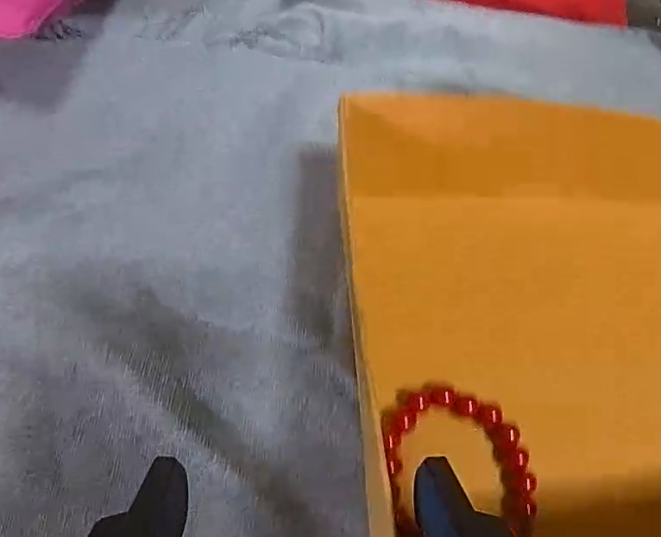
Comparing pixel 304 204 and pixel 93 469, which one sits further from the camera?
pixel 304 204

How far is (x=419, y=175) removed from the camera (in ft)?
0.832

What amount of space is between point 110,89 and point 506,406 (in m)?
0.329

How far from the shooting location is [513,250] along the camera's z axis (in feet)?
0.779

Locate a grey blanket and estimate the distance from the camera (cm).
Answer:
[56,303], 22.2 cm

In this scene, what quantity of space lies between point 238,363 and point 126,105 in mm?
222

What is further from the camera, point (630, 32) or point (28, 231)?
point (630, 32)

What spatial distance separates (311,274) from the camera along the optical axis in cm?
23.7

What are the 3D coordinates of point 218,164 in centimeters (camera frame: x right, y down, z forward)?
(-6.2, -5.9, 29.0)

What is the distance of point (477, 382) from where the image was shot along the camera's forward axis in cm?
19.3

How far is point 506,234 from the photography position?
245 millimetres

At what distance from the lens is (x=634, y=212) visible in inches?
10.05

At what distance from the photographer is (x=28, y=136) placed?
0.317m

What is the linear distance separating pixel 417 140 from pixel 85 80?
0.854 feet

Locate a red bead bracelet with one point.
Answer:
(472, 409)

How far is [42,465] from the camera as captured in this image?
17.0cm

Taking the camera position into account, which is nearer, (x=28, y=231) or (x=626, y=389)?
(x=626, y=389)

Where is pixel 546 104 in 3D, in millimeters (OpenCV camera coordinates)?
(98, -76, 220)

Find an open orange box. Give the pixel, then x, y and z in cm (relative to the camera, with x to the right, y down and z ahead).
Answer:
(598, 277), at (12.6, 0.1, 22.7)

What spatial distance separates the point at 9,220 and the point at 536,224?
0.282 meters
